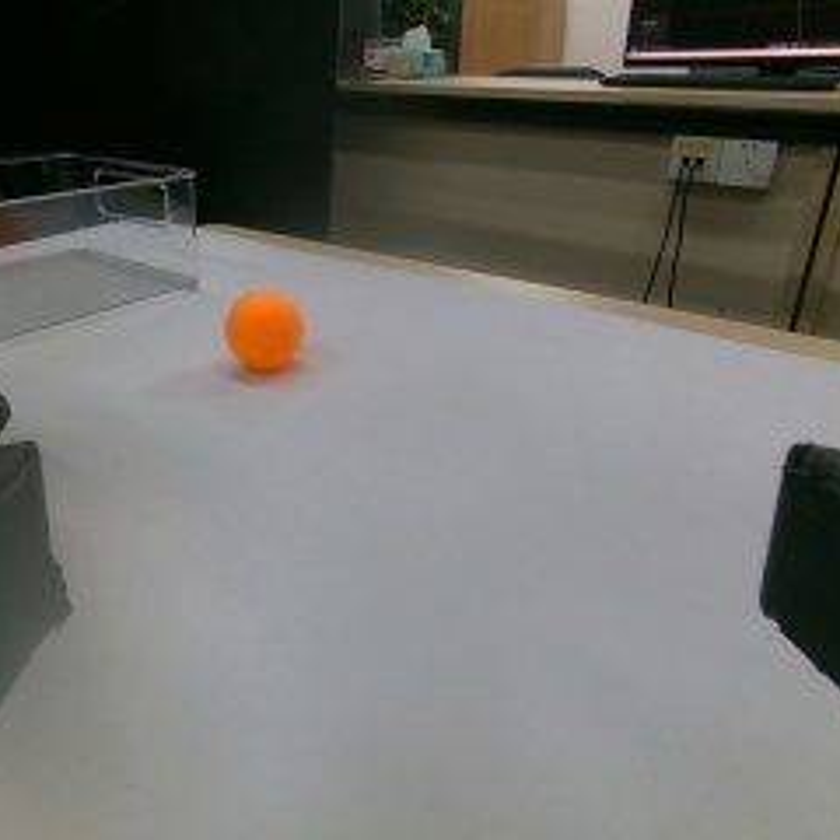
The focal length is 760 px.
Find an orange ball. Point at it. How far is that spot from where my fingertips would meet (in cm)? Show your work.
Where the fingertips would meet: pixel (394, 463), depth ≈ 11.2 cm
Orange ball: pixel (267, 323), depth ≈ 37.0 cm
Forward = object depth - fingertip depth = 37.0 - 11.2 = 25.8 cm
Right of the fingertips ≈ -4.1 cm
Down from the fingertips ≈ -5.3 cm
Distance = sqrt(forward^2 + right^2 + down^2) = sqrt(25.8^2 + (-4.1)^2 + (-5.3)^2) = 26.7 cm
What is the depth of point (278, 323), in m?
0.371
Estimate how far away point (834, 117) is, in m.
1.270
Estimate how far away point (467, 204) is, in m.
1.765
